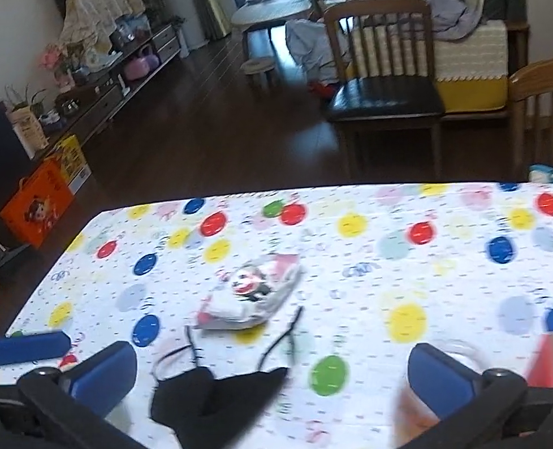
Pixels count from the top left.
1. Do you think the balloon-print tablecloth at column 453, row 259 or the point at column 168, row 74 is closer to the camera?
the balloon-print tablecloth at column 453, row 259
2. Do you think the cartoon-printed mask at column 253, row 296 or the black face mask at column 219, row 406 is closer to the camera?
the black face mask
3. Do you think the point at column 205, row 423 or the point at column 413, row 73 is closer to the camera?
the point at column 205, row 423
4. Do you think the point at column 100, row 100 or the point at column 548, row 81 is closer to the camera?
the point at column 548, row 81
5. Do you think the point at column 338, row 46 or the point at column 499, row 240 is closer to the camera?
the point at column 499, row 240
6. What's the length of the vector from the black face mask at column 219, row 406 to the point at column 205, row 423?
roughly 2 cm
